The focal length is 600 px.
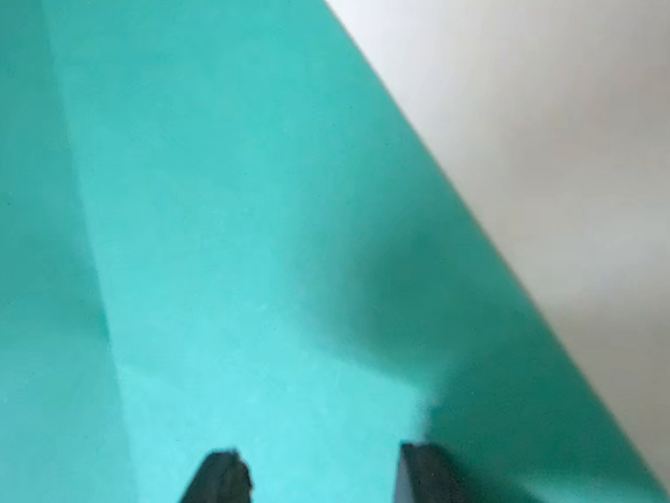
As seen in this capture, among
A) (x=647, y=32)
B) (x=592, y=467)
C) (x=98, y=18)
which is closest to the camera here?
(x=647, y=32)

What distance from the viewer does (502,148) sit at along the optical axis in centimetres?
7.1

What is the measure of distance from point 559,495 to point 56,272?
91 millimetres

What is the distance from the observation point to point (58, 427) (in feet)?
0.40

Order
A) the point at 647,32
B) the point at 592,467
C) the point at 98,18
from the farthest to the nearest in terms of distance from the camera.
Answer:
the point at 98,18 → the point at 592,467 → the point at 647,32

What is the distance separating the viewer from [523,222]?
0.07 metres

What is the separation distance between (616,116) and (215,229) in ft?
0.21

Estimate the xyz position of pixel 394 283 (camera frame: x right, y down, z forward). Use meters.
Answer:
(0.009, 0.004, 0.089)

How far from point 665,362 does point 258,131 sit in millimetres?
60

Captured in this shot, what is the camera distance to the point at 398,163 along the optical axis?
0.270 ft

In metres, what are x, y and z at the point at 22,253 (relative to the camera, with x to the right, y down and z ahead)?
(-0.060, 0.000, 0.115)

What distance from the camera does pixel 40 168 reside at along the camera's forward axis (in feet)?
0.36

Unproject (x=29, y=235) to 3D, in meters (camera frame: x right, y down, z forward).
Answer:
(-0.059, -0.004, 0.114)

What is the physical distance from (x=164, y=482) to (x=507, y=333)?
2.91 inches

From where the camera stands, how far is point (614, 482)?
7.6 centimetres

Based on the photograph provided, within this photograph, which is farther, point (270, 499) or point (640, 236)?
point (270, 499)

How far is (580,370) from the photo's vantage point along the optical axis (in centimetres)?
7.5

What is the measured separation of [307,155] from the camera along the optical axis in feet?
0.29

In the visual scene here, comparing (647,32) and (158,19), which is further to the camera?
(158,19)

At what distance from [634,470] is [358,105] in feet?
0.17

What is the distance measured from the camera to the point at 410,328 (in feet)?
0.29

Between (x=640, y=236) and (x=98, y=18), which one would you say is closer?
(x=640, y=236)

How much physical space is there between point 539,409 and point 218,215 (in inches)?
2.16
